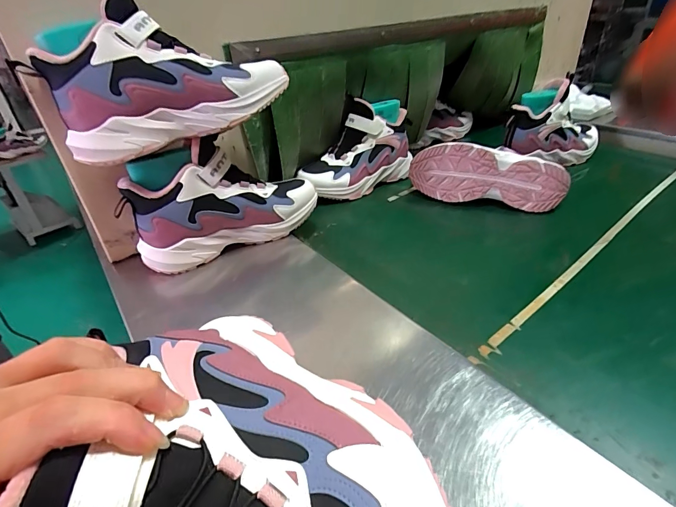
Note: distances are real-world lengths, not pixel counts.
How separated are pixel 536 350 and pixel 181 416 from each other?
13.43 inches

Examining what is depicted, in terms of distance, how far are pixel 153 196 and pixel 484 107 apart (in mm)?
819

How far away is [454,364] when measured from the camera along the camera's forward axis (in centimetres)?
34.0

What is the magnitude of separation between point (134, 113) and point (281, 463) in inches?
14.80

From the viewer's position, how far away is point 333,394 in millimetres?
218

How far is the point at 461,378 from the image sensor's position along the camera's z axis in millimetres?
326

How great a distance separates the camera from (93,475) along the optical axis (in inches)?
6.26

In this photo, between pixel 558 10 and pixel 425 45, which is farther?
pixel 558 10

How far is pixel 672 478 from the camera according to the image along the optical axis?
280 millimetres

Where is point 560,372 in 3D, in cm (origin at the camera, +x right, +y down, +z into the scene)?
(21.1, 11.3, 36.0)

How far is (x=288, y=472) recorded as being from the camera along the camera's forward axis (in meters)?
0.177

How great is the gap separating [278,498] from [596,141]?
35.53 inches

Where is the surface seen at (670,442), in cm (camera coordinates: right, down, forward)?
(26.3, 15.0, 30.0)

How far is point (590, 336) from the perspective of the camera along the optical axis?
0.391 m

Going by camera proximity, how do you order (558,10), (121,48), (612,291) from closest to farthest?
(121,48)
(612,291)
(558,10)

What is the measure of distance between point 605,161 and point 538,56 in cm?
31.8

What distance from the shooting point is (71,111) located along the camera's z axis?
1.256 feet

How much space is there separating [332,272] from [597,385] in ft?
0.958

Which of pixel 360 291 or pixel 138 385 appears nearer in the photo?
pixel 138 385

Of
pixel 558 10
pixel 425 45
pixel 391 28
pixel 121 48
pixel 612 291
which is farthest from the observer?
pixel 558 10

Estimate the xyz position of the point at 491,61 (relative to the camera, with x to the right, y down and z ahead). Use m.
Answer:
(0.341, -0.427, 0.841)

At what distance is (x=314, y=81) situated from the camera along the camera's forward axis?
595mm

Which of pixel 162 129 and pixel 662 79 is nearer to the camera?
pixel 162 129
